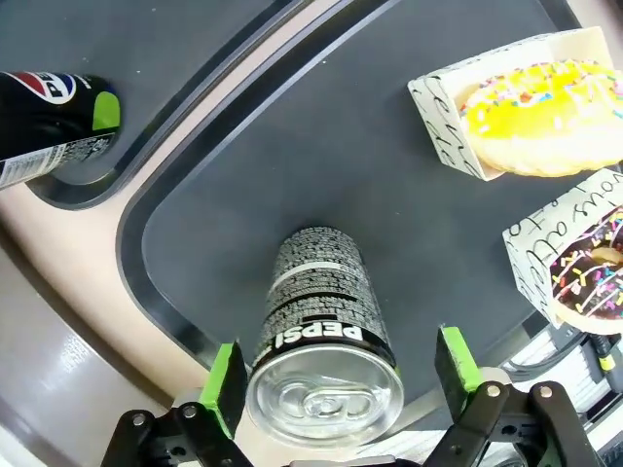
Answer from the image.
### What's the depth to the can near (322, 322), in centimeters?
11.4 cm.

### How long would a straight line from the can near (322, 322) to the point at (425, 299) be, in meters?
0.135 m.

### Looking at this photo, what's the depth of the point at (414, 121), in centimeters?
18.3 cm.

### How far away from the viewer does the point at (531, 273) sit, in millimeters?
188 mm.

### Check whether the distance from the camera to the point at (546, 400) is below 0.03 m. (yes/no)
No.

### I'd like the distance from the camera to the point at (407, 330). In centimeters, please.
23.8 cm.

